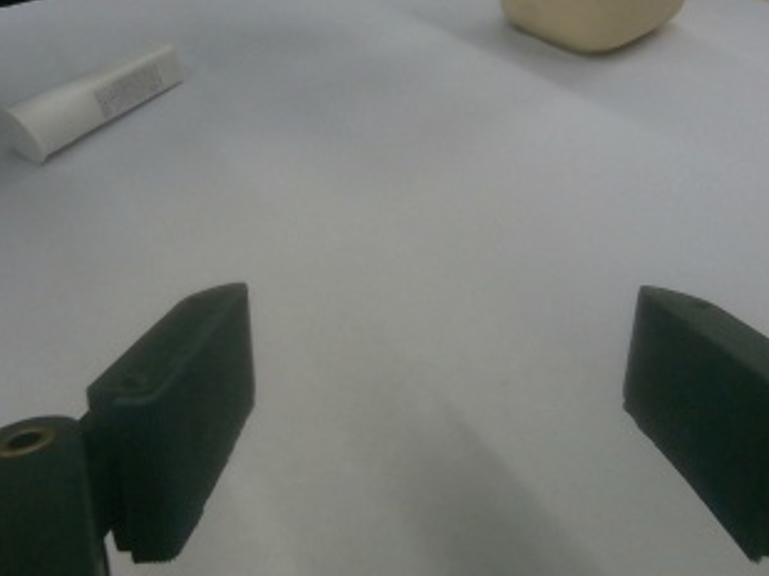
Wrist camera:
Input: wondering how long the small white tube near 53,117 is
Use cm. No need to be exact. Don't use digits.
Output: nine centimetres
